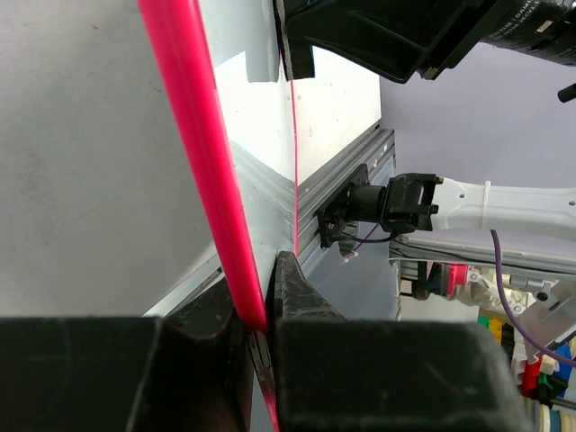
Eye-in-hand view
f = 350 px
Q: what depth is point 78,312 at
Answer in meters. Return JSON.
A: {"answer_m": 0.233}
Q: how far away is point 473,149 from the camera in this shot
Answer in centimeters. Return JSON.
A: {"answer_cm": 73.6}
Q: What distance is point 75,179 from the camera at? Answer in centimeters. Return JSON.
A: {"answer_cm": 22.2}
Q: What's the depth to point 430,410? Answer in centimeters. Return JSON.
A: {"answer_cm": 2.9}
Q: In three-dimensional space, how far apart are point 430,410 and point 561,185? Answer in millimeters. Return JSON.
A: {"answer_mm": 861}
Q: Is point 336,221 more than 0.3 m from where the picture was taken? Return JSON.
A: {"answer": true}
